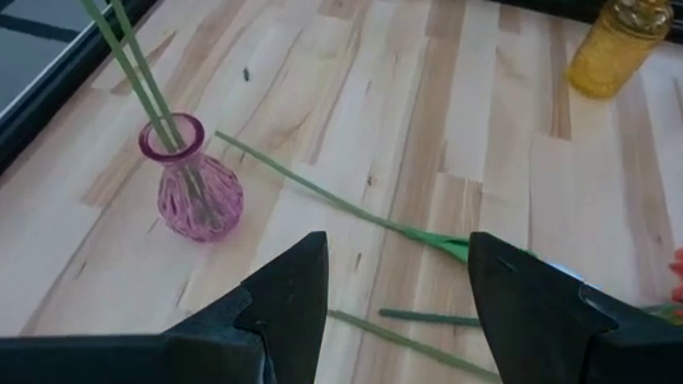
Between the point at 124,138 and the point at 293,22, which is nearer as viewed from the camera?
the point at 124,138

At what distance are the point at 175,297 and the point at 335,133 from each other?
199mm

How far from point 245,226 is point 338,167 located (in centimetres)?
9.8

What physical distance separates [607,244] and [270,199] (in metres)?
0.298

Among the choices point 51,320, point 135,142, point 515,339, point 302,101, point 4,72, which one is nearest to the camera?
point 515,339

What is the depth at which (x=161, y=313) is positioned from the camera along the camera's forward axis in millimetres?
307

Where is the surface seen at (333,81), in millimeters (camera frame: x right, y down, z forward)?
(-8, -118, 436)

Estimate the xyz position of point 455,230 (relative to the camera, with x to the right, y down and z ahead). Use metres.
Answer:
(0.099, 0.033, 0.353)

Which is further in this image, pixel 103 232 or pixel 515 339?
pixel 103 232

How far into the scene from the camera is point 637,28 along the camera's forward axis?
1.237 ft

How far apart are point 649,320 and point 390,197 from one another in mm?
306

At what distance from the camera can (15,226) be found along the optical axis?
1.099 feet

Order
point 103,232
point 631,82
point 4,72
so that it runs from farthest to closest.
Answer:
1. point 4,72
2. point 631,82
3. point 103,232

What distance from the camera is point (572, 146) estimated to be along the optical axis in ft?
1.335

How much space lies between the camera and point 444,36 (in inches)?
19.03

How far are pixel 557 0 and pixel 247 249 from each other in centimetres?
48.7

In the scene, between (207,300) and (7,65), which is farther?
(7,65)

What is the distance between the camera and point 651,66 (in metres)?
0.478

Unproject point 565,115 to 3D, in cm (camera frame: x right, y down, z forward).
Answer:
(24.1, -8.2, 42.8)

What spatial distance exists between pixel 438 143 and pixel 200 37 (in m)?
0.286

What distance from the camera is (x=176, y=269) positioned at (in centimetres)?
32.4

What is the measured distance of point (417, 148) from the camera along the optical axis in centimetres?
39.5

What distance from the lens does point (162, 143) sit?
25.2cm
